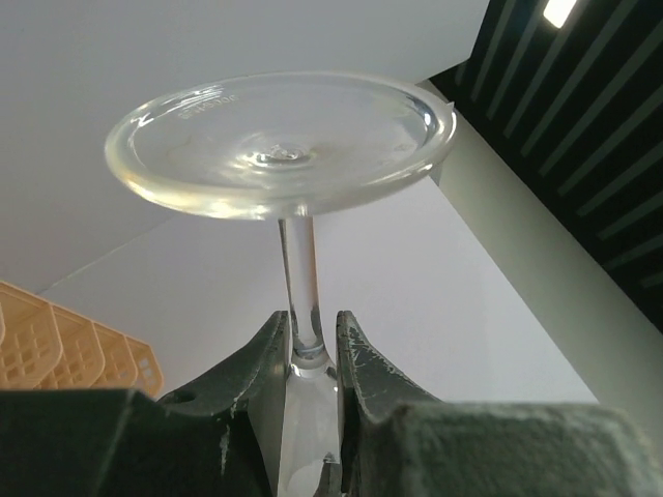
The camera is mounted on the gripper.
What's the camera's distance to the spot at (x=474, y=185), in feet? 7.7 ft
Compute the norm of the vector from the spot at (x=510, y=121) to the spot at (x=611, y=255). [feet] 2.9 ft
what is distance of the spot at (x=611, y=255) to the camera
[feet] 6.9 ft
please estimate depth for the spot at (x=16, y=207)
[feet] 2.0 ft
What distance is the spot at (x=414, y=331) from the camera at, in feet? 2.5 ft
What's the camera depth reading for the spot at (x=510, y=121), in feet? 7.4 ft
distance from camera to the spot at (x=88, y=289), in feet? 2.7 ft
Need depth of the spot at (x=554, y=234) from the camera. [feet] 7.3 ft
